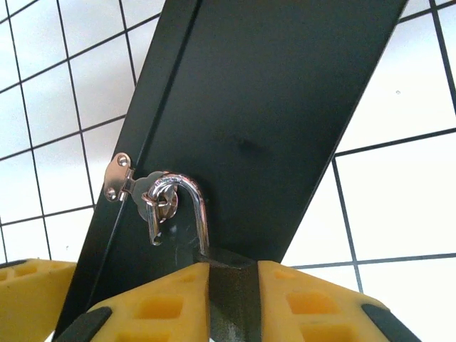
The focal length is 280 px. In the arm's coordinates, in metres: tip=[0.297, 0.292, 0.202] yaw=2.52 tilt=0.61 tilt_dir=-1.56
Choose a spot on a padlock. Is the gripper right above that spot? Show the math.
Padlock: at (231, 281)
Spot straight below the gripper: (234, 277)
Error right in the picture ≈ 0.002 m
Error up in the picture ≈ 0.002 m
Picture right, in the arm's axes = (cos(yaw), sin(yaw)) = (cos(2.52), sin(2.52)) = (-0.813, 0.582)
Picture up, in the arm's axes = (-sin(yaw), cos(yaw)) = (-0.582, -0.813)
Move = error right × picture right + error up × picture up = 0.002 × (-0.813, 0.582) + 0.002 × (-0.582, -0.813) = (-0.003, 0.000) m
Goal = tip + move = (0.297, 0.292) + (-0.003, 0.000) = (0.294, 0.292) m
Distance to move = √((-0.003)² + 0.000²) = 0.003 m
Lined up (within 0.02 m)? 0.003 < 0.02, so yes
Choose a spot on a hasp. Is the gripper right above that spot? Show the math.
Hasp: at (122, 179)
Spot straight below the gripper: (234, 277)
Error right in the picture ≈ -0.060 m
Error up in the picture ≈ 0.034 m
Picture right, in the arm's axes = (cos(yaw), sin(yaw)) = (cos(2.52), sin(2.52)) = (-0.813, 0.582)
Picture up, in the arm's axes = (-sin(yaw), cos(yaw)) = (-0.582, -0.813)
Move = error right × picture right + error up × picture up = -0.060 × (-0.813, 0.582) + 0.034 × (-0.582, -0.813) = (0.029, -0.063) m
Goal = tip + move = (0.297, 0.292) + (0.029, -0.063) = (0.326, 0.229) m
Distance to move = √(0.029² + (-0.063)²) = 0.069 m
Lined up (within 0.02 m)? 0.069 ≥ 0.02, so no
